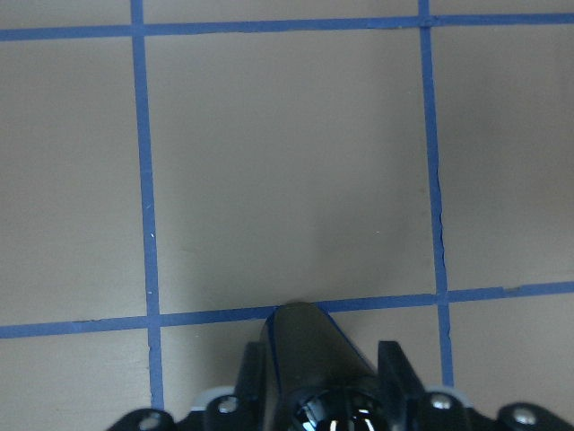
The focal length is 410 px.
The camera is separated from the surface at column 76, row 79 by 33.9 centimetres.
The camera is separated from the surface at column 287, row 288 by 34.5 centimetres.
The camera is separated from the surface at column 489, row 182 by 36.0 centimetres.
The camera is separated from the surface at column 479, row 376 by 35.3 centimetres.
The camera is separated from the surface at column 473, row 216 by 35.8 centimetres.
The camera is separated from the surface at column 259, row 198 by 34.6 centimetres.
